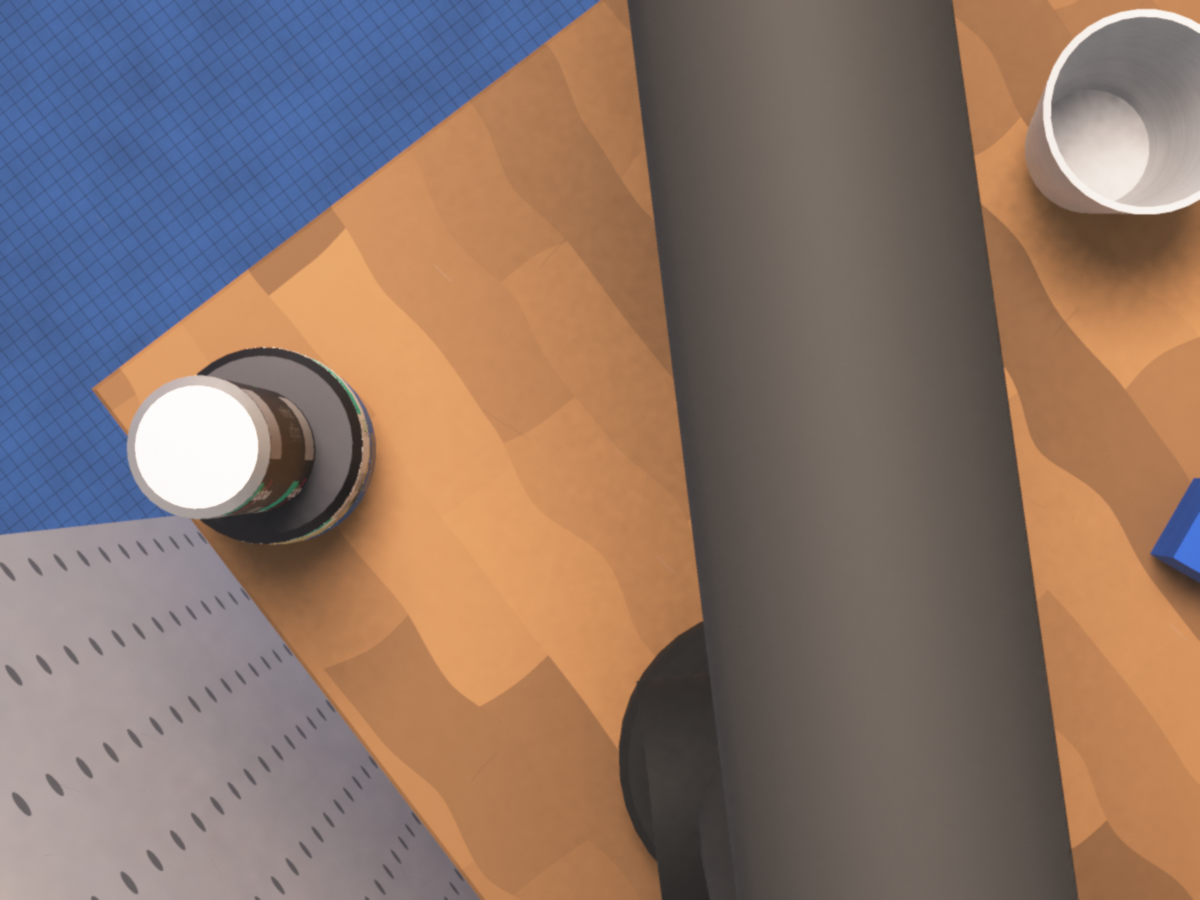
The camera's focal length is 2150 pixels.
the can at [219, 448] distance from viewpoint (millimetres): 790
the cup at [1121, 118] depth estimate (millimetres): 991
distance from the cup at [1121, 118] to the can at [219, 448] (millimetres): 456
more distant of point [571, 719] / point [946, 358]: point [571, 719]
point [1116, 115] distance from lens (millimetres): 991
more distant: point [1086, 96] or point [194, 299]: point [194, 299]
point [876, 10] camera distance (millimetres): 496
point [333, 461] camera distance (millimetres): 924
